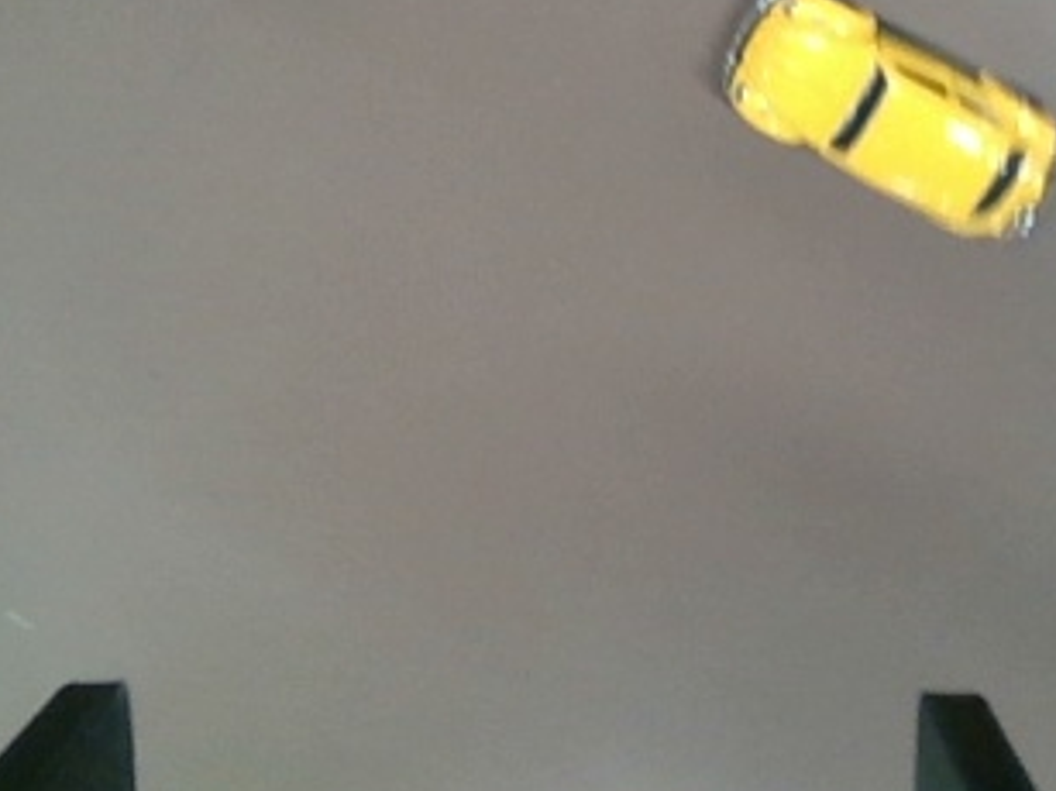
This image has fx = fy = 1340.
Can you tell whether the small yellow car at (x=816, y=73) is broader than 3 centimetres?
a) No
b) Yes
b)
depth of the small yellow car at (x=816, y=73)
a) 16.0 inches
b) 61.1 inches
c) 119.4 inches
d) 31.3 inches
a)
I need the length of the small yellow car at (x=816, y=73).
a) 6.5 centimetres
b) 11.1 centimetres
b)
